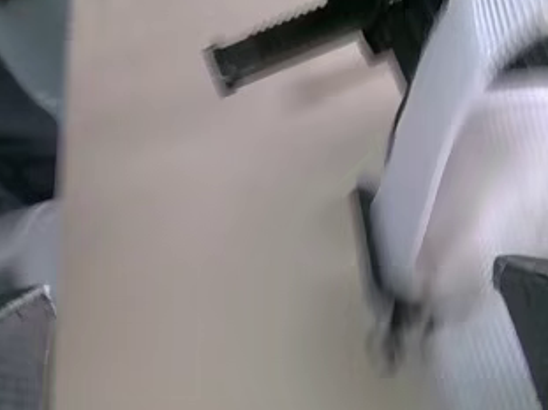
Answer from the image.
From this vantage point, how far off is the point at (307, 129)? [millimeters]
Its depth is about 235 mm.
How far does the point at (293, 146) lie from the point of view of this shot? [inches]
Close to 9.2 in.
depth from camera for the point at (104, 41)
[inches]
Depth: 11.3 in.
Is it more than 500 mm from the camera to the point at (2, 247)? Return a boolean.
False
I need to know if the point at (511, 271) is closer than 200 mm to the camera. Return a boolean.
True
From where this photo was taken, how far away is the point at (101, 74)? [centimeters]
Estimated at 27.7 cm.
